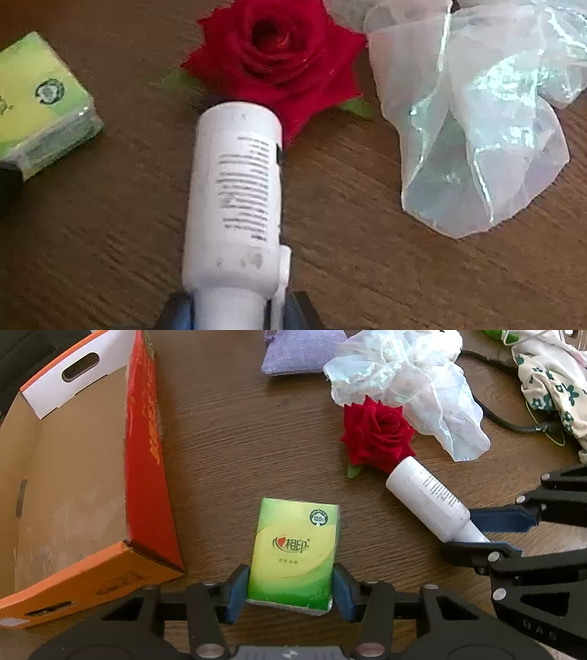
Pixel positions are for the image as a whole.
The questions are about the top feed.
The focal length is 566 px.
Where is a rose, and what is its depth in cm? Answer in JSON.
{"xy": [277, 50], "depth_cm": 18.6}
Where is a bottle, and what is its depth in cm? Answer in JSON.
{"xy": [234, 232], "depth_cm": 14.2}
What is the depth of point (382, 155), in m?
0.20
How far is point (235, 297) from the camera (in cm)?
13.8
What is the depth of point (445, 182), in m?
0.17
